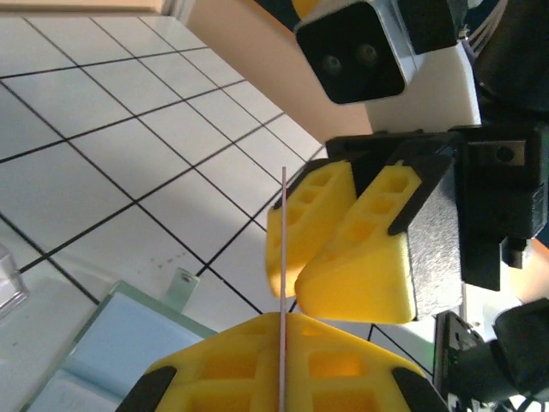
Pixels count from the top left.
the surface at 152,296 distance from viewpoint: 300 mm
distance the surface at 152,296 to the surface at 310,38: 251 mm
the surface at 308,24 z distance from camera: 138 mm
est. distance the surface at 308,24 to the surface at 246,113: 457 mm
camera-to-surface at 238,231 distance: 404 mm
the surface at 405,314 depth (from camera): 111 mm
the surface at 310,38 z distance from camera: 142 mm
